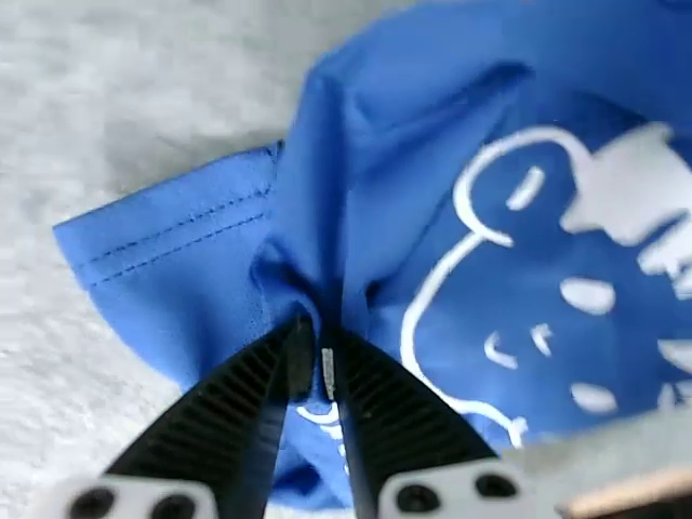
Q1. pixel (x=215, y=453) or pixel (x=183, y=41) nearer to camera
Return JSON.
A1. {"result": "pixel (x=215, y=453)"}

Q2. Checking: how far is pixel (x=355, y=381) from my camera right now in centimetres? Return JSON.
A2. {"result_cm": 10.8}

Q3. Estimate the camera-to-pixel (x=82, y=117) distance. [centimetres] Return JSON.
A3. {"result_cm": 13.9}

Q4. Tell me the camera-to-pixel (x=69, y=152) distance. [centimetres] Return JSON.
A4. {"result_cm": 14.4}

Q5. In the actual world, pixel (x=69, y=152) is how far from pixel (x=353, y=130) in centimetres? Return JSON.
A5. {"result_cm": 8.3}

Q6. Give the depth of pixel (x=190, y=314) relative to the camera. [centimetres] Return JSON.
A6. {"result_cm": 14.7}

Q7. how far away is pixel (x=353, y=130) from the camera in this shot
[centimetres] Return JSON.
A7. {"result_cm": 13.4}

